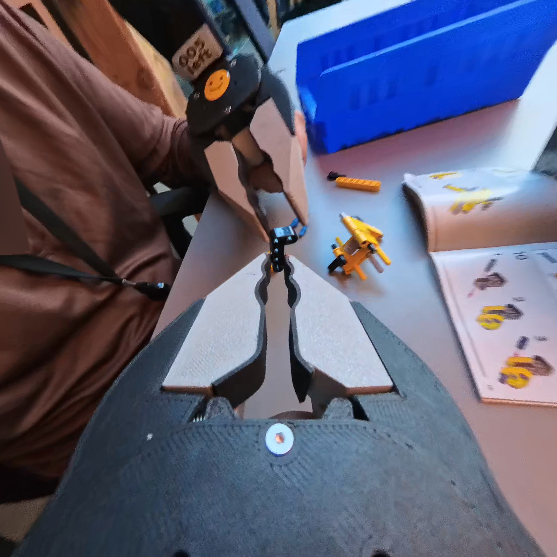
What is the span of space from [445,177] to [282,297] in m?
0.21

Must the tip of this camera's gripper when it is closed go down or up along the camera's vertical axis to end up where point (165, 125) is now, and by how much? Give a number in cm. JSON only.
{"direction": "up", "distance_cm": 24.2}

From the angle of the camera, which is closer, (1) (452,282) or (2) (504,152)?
(1) (452,282)

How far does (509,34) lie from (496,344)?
1.141 feet

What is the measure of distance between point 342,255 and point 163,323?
192mm

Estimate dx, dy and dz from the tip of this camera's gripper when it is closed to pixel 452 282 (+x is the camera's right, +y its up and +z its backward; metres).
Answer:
(0.140, -0.017, -0.034)

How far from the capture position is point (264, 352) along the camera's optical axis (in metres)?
0.08

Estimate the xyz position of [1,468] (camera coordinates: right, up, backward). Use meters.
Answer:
(-0.379, -0.260, -0.320)

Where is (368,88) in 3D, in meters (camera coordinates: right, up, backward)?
(0.111, 0.234, -0.289)

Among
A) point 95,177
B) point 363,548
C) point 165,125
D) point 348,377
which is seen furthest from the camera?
point 165,125

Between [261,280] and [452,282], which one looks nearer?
[261,280]

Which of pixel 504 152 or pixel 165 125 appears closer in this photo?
pixel 504 152

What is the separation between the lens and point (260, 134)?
179mm

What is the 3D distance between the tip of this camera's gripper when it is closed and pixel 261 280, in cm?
4.8

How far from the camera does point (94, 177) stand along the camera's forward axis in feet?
0.91

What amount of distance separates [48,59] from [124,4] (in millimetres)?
204

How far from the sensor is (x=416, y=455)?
0.05 metres

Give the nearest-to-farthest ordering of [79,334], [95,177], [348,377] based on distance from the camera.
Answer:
[348,377]
[79,334]
[95,177]

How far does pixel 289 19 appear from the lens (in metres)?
2.52

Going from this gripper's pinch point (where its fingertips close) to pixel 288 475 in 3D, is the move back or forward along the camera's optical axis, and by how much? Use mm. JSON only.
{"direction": "back", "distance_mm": 108}

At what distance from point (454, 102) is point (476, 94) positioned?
0.03 metres

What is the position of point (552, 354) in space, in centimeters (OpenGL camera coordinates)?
(17.1, -4.7, -14.6)

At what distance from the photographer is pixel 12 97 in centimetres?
22.4

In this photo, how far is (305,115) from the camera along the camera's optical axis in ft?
1.26

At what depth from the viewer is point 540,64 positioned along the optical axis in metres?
0.28

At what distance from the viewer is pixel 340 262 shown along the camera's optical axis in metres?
0.22

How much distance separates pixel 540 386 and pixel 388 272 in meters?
0.12
